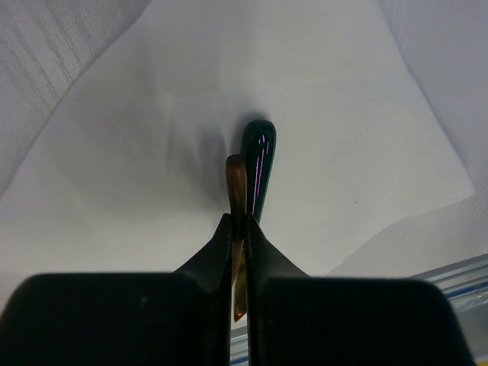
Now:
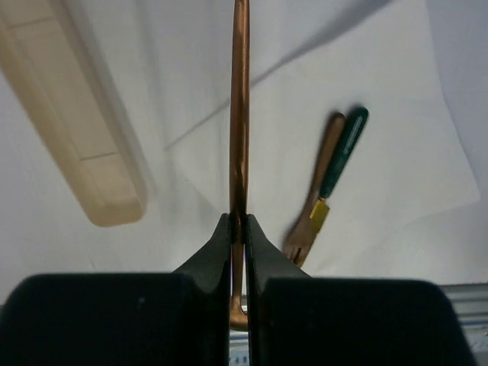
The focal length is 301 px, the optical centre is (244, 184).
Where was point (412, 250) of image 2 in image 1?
[388, 252]
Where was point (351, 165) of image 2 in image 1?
[275, 193]
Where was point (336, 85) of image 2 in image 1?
[204, 90]
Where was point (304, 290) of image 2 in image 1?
on the gripper
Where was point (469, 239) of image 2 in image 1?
[458, 223]
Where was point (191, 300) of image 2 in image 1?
on the gripper
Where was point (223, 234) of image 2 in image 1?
on the gripper
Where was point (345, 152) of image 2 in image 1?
[257, 189]
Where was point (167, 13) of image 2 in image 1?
out of view
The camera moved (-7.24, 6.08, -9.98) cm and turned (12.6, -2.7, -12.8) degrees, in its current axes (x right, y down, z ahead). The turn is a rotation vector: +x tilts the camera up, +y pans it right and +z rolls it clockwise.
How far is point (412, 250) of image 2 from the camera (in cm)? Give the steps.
Same point in image 1: (388, 252)
Lens distortion: small
Without the rotation = (388, 252) rotated by (-12.6, 2.7, 12.8) degrees = (391, 366)
Parallax in y = 366 - 250 = 116 px
Pixels from centre = 366 - 184 = 182 px
Depth = (focal length * move down - pixels from centre * move ahead) / parallax = (301 * 6.08 - 182 * (-9.98)) / 116 = (1830.08 - (-1816.36)) / 116 = 3646.44 / 116 = 31.4 cm
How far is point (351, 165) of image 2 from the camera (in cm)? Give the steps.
Same point in image 1: (275, 193)
Lens distortion: small
Without the rotation = (275, 193) rotated by (-12.6, 2.7, 12.8) degrees = (280, 269)
Parallax in y = 269 - 165 = 104 px
Pixels from centre = 269 - 184 = 85 px
Depth = (focal length * move down - pixels from centre * move ahead) / parallax = (301 * 6.08 - 85 * (-9.98)) / 104 = (1830.08 - (-848.3)) / 104 = 2678.38 / 104 = 25.8 cm
